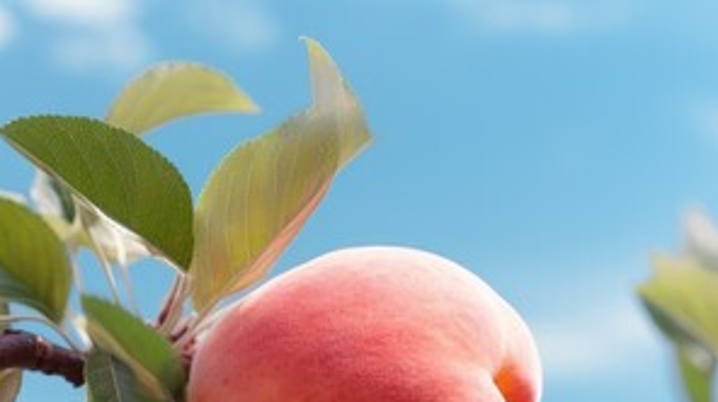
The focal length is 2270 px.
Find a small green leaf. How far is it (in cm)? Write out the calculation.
Pixel: (272, 187)
Edges: (195, 306), (345, 83)
Size in pixels = √((345 − 195)² + (306 − 83)²) = 269 px
True size ≈ 5.4 cm
Distance = focal length × true size ÷ size in pixels = 2270 × 5.4 ÷ 269 = 45.6 cm
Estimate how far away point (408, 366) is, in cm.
45.9
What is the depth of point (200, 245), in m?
0.462
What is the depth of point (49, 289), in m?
0.461
